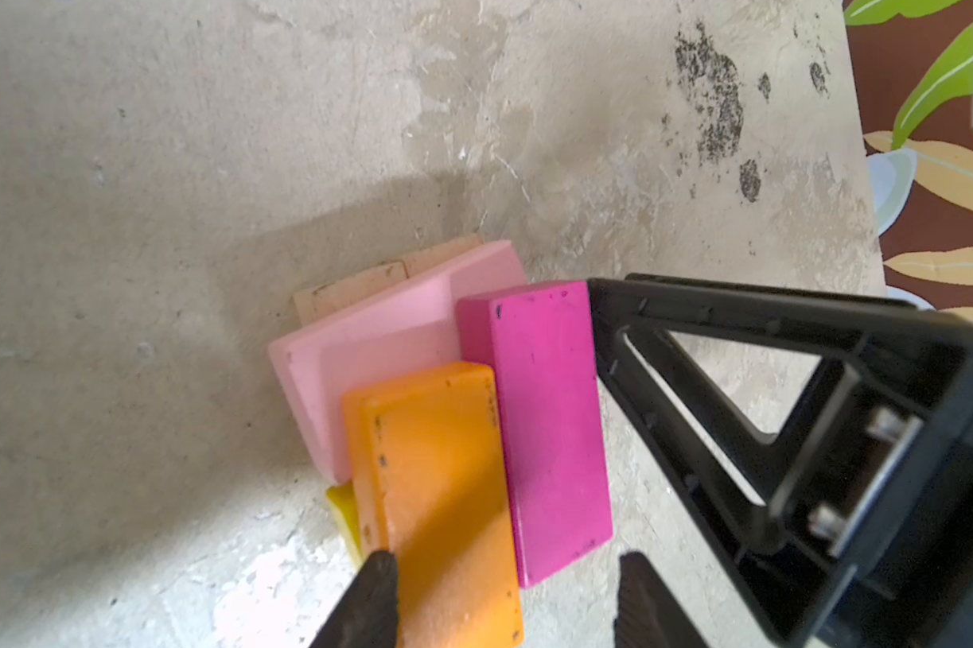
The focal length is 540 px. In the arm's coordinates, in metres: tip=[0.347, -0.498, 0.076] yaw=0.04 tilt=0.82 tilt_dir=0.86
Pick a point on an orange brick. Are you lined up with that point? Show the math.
Orange brick: pixel (448, 529)
Where the gripper would land if lowered vertically: (458, 563)
Offset right in the image: about -0.003 m
Offset up in the image: about 0.006 m
Image right, in the arm's axes = (cos(yaw), sin(yaw)) = (cos(0.04), sin(0.04)) = (0.999, 0.040)
Image up, in the arm's axes = (-sin(yaw), cos(yaw)) = (-0.040, 0.999)
Move = offset right * image right + offset up * image up = -0.003 * (0.999, 0.040) + 0.006 * (-0.040, 0.999) = (-0.003, 0.006) m
Goal = tip + move = (0.347, -0.498) + (-0.003, 0.006) = (0.344, -0.492) m
Length of the move = sqrt((-0.003)^2 + 0.006^2) = 0.007 m
Lined up (within 0.02 m)? 0.007 < 0.02, so yes
